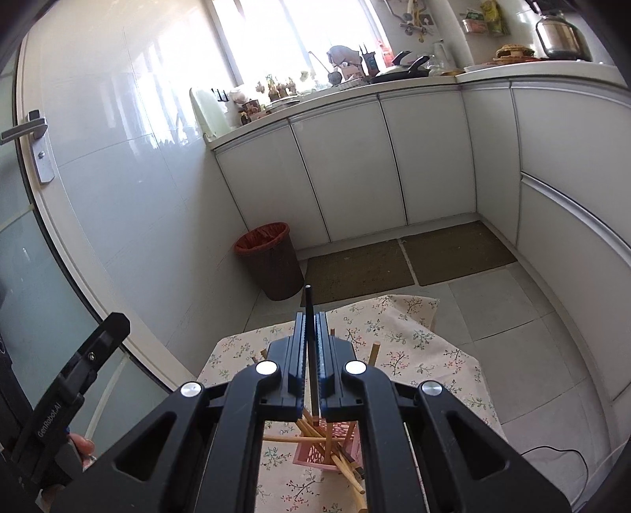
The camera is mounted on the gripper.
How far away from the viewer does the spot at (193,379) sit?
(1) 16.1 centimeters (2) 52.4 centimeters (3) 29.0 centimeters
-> 2
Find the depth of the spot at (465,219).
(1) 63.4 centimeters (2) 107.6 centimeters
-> 2
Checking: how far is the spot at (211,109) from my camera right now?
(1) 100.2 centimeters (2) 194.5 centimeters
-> 1
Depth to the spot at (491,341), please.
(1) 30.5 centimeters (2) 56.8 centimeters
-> 2
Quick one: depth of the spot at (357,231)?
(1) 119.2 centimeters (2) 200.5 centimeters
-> 1
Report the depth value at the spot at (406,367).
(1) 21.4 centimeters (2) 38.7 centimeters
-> 2
